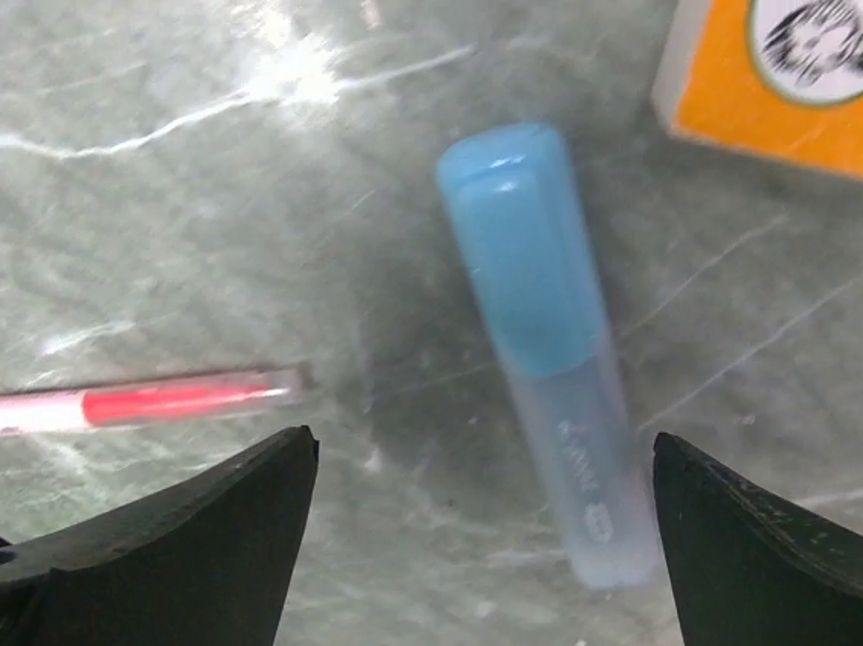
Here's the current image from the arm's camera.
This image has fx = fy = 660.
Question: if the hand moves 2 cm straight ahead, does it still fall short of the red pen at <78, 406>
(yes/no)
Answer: no

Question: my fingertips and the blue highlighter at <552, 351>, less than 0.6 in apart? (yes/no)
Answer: no

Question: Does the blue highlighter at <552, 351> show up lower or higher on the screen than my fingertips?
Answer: higher

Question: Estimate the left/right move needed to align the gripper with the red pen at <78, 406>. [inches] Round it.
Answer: left: 4

